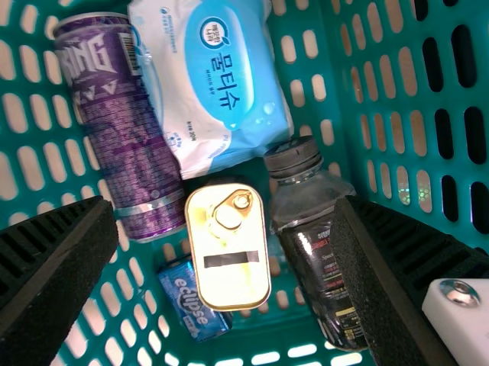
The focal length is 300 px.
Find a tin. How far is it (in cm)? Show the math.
Pixel: (228, 263)
Edges: (191, 251), (266, 243)
Size in pixels = sqrt((266 - 191)^2 + (251 - 243)^2) = 75 px
True size: about 5.7 cm
Depth = focal length * true size / size in pixels = 300 * 5.7 / 75 = 22.8 cm
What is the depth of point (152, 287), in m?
0.263
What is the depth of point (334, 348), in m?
0.256
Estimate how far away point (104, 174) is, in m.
0.211
